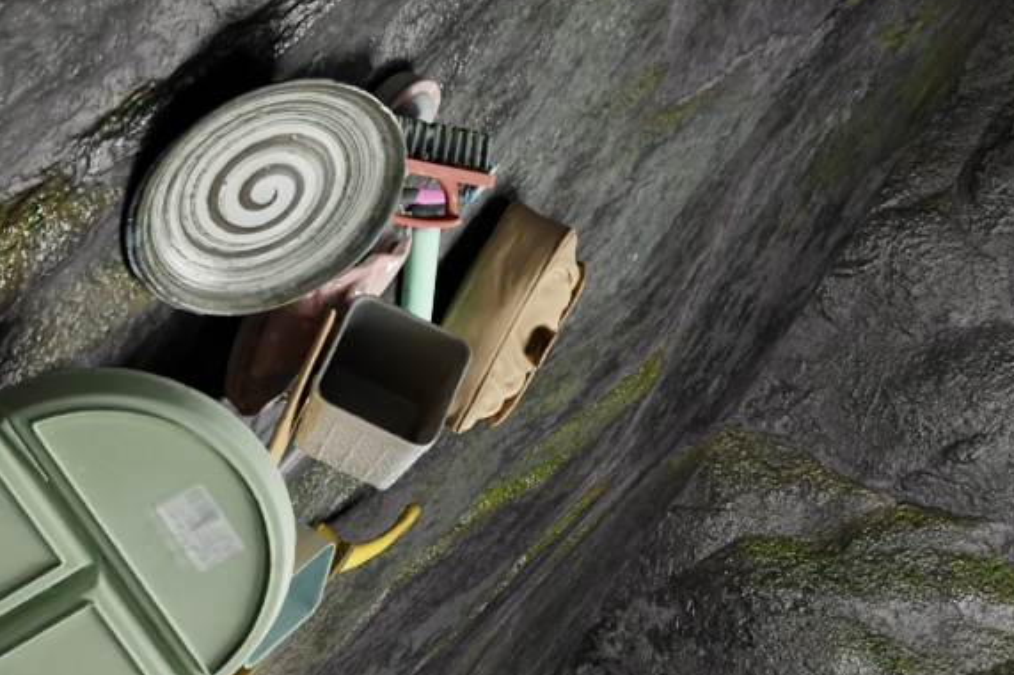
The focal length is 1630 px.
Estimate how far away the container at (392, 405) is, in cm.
114.0
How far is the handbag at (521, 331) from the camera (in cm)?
143.2
